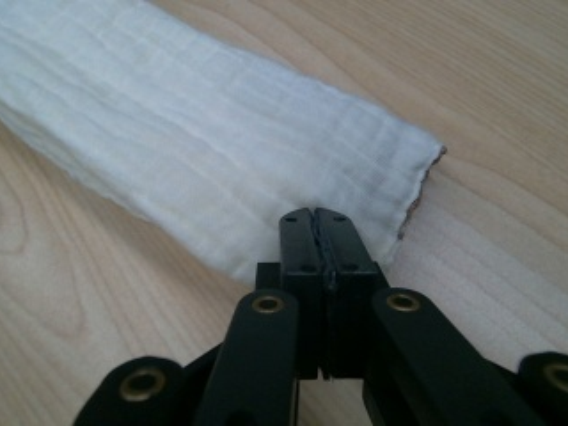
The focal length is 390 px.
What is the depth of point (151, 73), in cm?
13.1
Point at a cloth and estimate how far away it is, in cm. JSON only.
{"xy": [171, 134], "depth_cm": 11.7}
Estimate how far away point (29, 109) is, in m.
0.12
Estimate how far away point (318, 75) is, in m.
0.15
